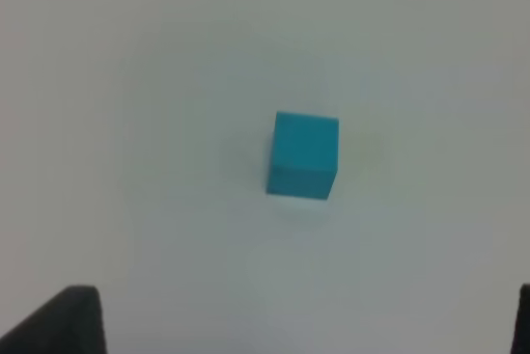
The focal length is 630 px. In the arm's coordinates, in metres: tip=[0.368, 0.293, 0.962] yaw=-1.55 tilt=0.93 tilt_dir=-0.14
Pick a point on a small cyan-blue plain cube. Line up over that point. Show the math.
Small cyan-blue plain cube: at (306, 140)
Spot straight below the gripper: below the picture
Gap right in the picture ≈ 0.038 m
Gap up in the picture ≈ 0.143 m
Picture right, in the arm's axes = (cos(yaw), sin(yaw)) = (cos(-1.55), sin(-1.55)) = (0.021, -1.000)
Picture up, in the arm's axes = (-sin(yaw), cos(yaw)) = (1.000, 0.021)
Move = gap right · picture right + gap up · picture up = 0.038 · (0.021, -1.000) + 0.143 · (1.000, 0.021) = (0.144, -0.035) m
Goal = tip + move = (0.368, 0.293) + (0.144, -0.035) = (0.512, 0.258) m
Distance to move = √(0.144² + (-0.035)²) = 0.148 m
Lined up before moving (within 0.02 m)? 0.148 ≥ 0.02, so no
